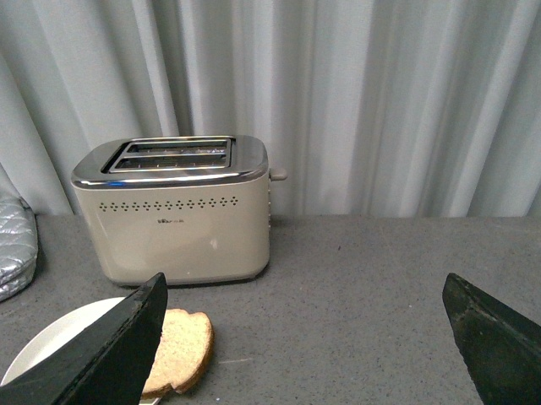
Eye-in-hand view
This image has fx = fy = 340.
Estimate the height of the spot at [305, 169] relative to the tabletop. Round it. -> 8 centimetres
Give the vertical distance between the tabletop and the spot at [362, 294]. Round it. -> 0 centimetres
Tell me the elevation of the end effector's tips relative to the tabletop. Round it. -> 28 centimetres
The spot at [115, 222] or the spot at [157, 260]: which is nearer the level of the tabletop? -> The spot at [157, 260]
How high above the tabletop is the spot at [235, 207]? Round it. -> 14 centimetres
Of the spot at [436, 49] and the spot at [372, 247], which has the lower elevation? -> The spot at [372, 247]
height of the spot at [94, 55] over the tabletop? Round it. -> 30 centimetres
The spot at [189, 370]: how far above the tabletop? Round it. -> 4 centimetres
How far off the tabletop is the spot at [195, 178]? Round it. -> 18 centimetres
